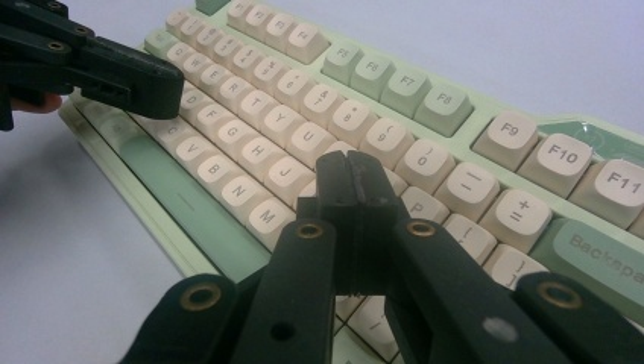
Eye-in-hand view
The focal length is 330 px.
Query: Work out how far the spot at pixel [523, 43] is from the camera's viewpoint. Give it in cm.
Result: 20.1 centimetres
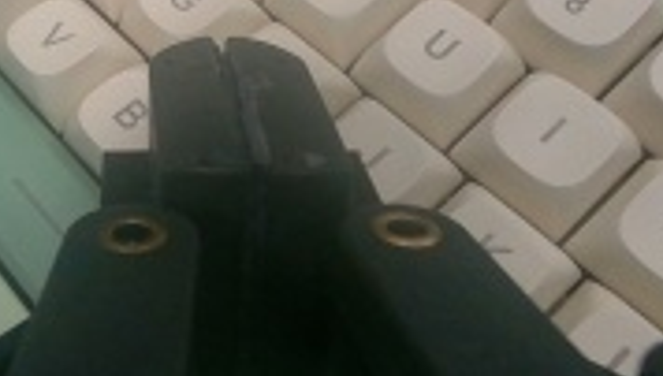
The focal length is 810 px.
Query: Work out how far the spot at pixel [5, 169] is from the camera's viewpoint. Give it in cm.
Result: 11.0 centimetres
